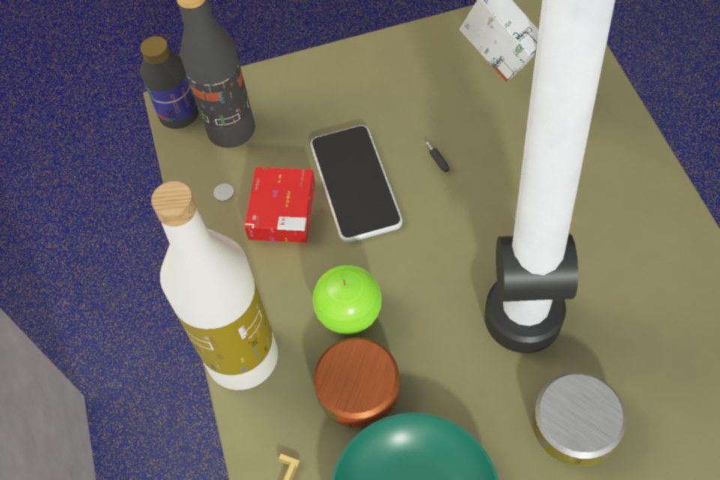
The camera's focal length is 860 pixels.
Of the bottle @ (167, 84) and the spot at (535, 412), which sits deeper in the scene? the bottle @ (167, 84)
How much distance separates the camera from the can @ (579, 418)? about 813 mm
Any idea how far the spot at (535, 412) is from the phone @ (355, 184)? about 334 mm
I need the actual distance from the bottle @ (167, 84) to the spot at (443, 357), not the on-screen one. about 442 mm
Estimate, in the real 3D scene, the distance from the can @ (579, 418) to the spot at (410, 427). about 159 mm
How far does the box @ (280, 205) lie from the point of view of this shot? about 962 mm
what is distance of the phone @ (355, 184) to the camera about 995 mm
